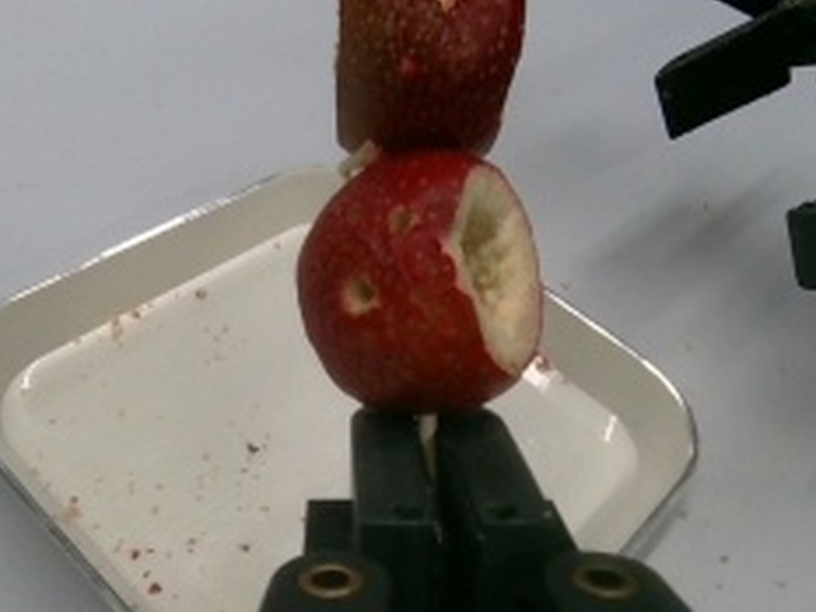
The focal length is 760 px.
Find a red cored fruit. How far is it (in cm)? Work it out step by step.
Pixel: (418, 267)
Opposite edges: (420, 152), (420, 410)
Span in pixels = 410 − 152 = 258 px
True span ≈ 3.0 cm
Distance from the camera = focal length × true span ÷ span in pixels = 760 × 3.0 ÷ 258 = 8.8 cm
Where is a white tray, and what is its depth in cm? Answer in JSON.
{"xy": [145, 400], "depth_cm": 19.9}
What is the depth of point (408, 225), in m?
0.080
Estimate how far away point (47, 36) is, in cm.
30.5
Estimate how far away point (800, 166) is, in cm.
33.3
